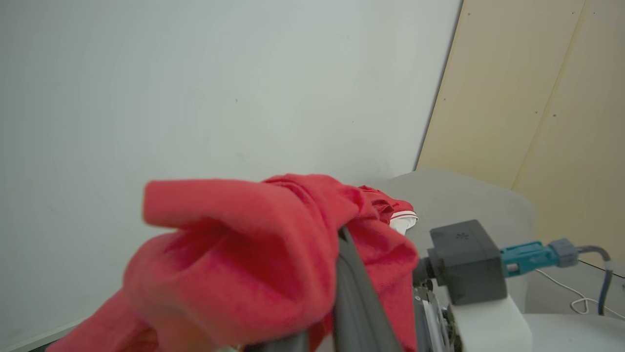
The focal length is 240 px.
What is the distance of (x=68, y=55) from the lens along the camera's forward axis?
399 millimetres

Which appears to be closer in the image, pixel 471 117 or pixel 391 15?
pixel 391 15

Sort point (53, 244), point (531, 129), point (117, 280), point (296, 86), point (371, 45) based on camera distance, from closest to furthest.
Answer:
point (53, 244) < point (117, 280) < point (296, 86) < point (371, 45) < point (531, 129)

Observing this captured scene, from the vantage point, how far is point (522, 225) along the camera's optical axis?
2.235ft

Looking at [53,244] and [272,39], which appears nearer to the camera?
[53,244]

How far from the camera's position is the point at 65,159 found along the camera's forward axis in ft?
1.451

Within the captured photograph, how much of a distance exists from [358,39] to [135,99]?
0.798 metres

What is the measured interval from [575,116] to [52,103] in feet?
6.296

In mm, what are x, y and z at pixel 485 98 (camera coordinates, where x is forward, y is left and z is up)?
(1321, -981, 502)

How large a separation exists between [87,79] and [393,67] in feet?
3.783

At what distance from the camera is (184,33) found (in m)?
0.518

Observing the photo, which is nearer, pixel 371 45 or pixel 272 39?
pixel 272 39

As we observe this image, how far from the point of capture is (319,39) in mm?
787

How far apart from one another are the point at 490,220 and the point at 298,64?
0.766m

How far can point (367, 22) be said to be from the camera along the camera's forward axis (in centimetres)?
91.8

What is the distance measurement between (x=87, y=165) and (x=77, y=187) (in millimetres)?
49

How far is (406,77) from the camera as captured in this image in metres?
1.269

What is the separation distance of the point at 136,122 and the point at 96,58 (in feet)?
0.442

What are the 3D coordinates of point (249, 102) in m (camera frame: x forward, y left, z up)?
(0.686, 0.183, 0.243)

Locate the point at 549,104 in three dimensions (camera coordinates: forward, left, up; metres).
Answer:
(1.157, -1.210, 0.422)

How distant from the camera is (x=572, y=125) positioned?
1121 millimetres

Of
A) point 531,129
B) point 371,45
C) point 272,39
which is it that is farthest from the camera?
point 531,129

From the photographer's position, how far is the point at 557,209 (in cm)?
122.4
